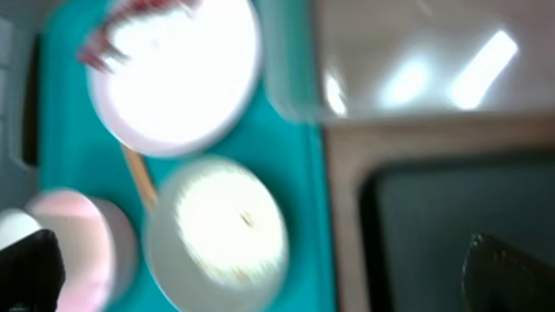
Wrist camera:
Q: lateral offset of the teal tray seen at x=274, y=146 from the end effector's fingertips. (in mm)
10 millimeters to the right, roughly.
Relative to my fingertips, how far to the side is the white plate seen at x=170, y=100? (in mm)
Close to 88 millimeters to the left.
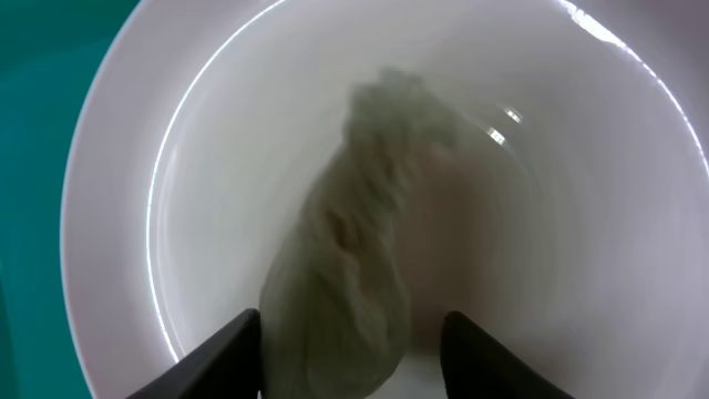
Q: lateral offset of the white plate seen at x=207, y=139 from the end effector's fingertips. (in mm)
43 millimeters to the left, roughly.
